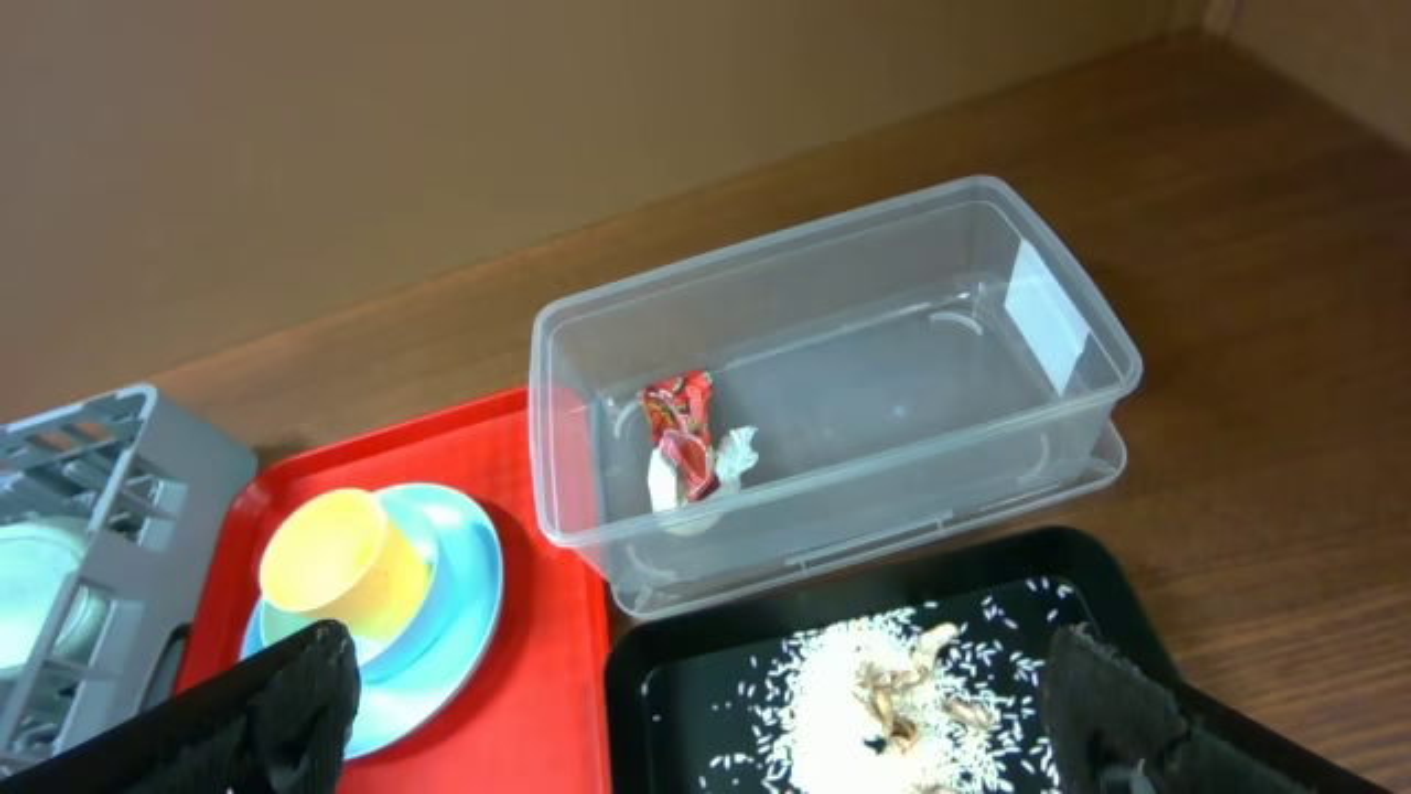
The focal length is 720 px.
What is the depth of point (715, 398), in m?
0.520
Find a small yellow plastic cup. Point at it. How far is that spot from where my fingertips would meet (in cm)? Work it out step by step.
Where the fingertips would meet: pixel (697, 657), depth ≈ 9.5 cm
Small yellow plastic cup: pixel (345, 572), depth ≈ 39.8 cm
Forward = object depth - fingertip depth = 39.8 - 9.5 = 30.3 cm
Right of the fingertips ≈ -19.8 cm
Down from the fingertips ≈ 6.5 cm
Total distance = √(forward² + right² + down²) = √(30.3² + (-19.8)² + 6.5²) = 36.8 cm
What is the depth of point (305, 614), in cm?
38.5
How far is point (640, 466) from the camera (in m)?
0.496
